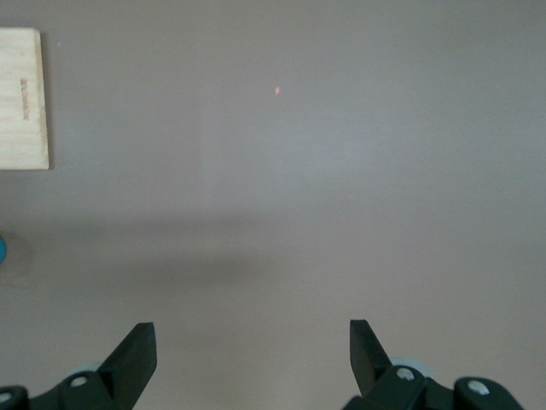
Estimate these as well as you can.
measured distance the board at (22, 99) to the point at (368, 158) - 0.611 meters
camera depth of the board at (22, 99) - 0.562 meters
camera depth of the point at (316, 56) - 0.582 meters
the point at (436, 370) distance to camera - 0.631 meters
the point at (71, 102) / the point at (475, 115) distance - 0.728 meters
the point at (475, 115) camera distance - 0.591 meters
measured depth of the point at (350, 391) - 0.632 meters
